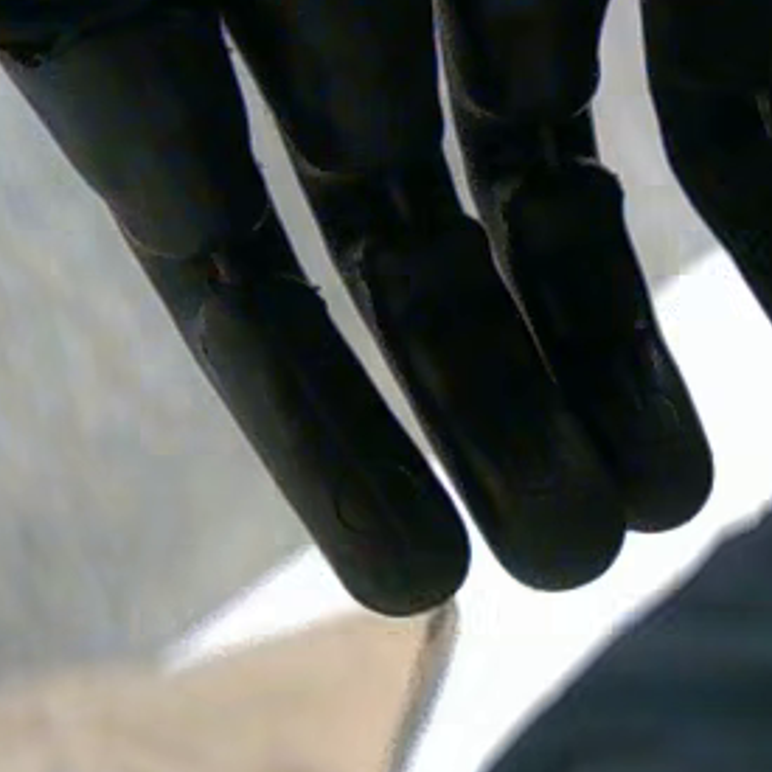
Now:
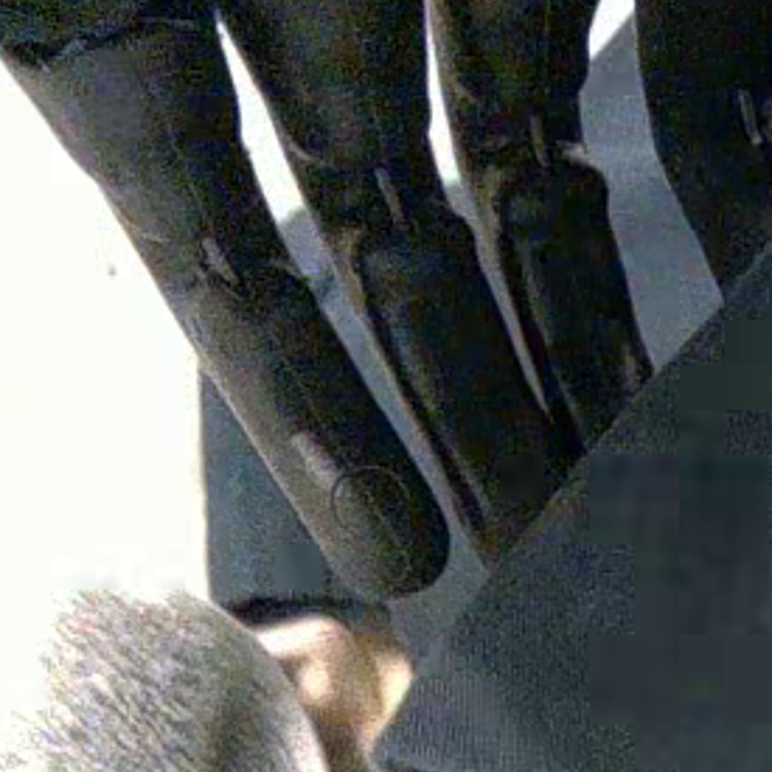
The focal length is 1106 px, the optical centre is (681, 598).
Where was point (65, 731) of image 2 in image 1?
out of view
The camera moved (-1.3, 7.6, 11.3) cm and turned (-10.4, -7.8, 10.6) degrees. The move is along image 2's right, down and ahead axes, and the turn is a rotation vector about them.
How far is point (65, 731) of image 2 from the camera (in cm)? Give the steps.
Match in image 1: out of view, so can't triangulate
Estimated depth ≈ 19.0 cm
